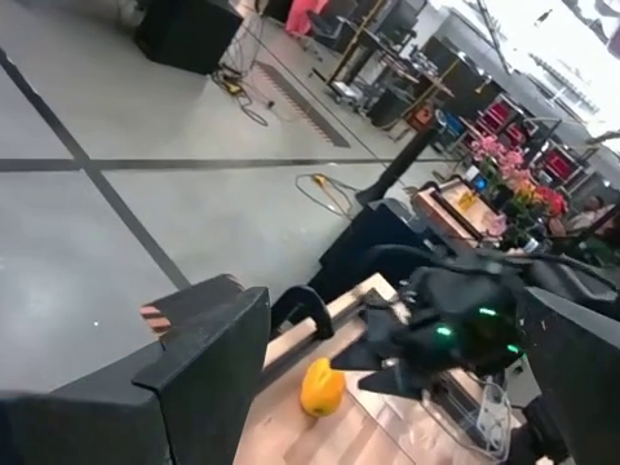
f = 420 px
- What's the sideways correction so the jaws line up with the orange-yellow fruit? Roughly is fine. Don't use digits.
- Left by fifty-six millimetres.
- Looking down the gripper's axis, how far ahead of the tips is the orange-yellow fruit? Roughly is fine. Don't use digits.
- Three hundred thirty millimetres.
